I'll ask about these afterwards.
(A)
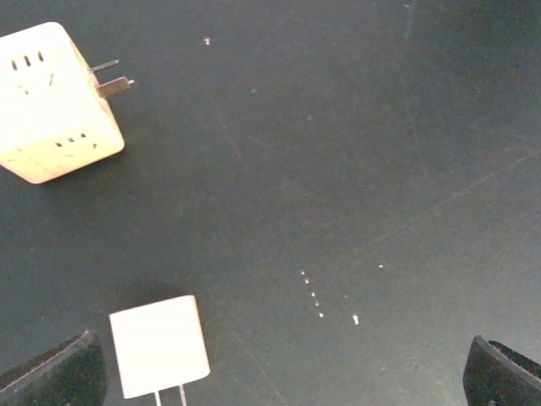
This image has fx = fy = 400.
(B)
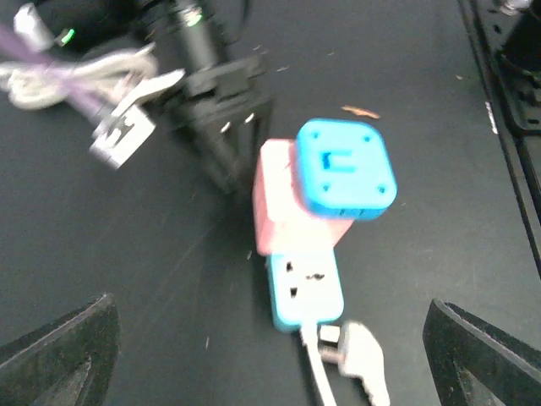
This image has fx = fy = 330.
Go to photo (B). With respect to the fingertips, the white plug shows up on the right side of the frame.
